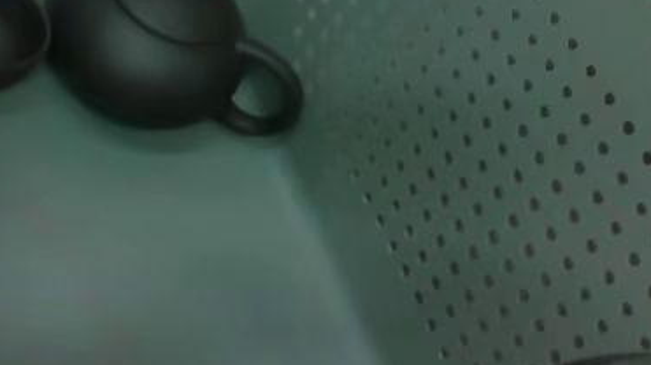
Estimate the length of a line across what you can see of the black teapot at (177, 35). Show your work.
True size ≈ 8.1 cm
Edge pixels: (50, 17), (267, 48)
Apparent size = √((267 - 50)² + (48 - 17)²) = 219 px
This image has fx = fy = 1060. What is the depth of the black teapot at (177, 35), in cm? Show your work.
Depth = focal length × true size / apparent size = 1060 × 8.1 / 219 = 39.2 cm
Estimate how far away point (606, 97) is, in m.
0.300
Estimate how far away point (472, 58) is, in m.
0.340
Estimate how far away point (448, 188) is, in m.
0.348
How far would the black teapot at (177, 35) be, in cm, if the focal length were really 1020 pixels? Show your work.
Depth = focal length × true size / apparent size = 1020 × 8.1 / 219 = 37.7 cm
